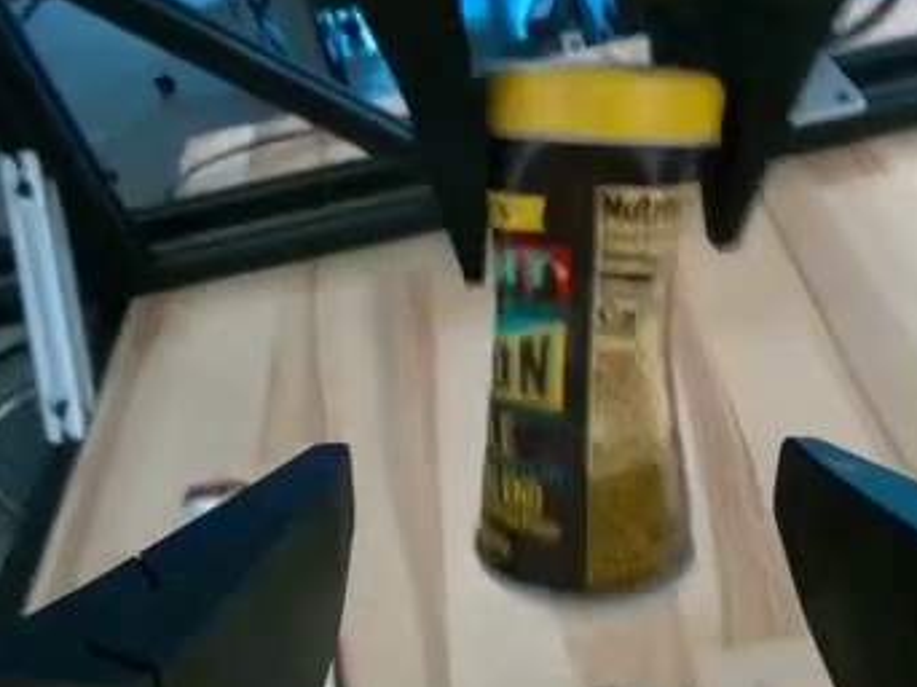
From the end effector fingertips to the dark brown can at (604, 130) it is 0.06 meters.
